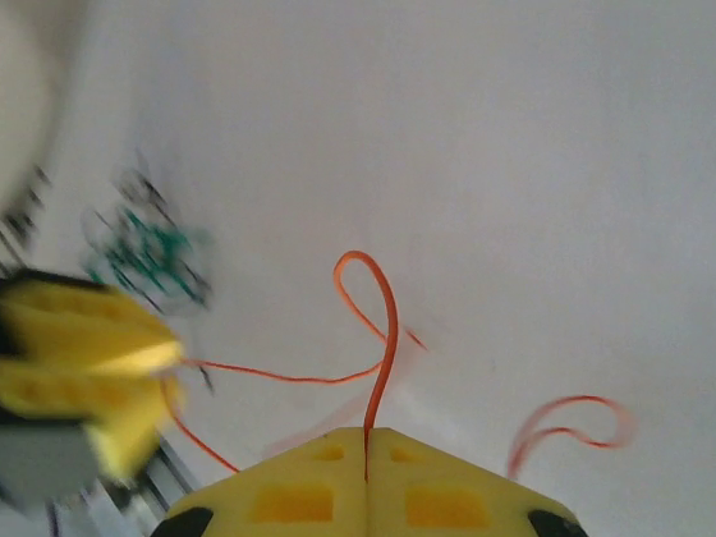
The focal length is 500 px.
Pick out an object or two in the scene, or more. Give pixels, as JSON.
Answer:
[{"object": "thin orange cable", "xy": [386, 310]}]

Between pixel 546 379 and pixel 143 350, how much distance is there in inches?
6.84

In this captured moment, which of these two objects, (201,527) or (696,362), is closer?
(201,527)

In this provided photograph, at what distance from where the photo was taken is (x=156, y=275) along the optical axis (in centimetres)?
40.1

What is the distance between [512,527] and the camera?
60 millimetres

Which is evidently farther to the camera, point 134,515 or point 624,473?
point 134,515

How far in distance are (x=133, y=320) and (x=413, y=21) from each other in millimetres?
209

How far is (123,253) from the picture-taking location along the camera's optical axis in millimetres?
433

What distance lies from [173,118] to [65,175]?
0.608 feet

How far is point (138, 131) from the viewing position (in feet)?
1.416

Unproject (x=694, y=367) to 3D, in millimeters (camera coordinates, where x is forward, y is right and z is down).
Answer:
(189, 129, 38)

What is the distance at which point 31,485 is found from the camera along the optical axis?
0.170 m

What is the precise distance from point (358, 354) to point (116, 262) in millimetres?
268

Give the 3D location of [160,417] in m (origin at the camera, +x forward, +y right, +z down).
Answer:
(0.190, -0.075, 0.056)

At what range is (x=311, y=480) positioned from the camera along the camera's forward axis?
72 millimetres

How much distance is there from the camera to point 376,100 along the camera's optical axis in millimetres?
285

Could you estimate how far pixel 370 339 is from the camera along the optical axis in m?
0.278

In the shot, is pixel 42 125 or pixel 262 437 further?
pixel 42 125
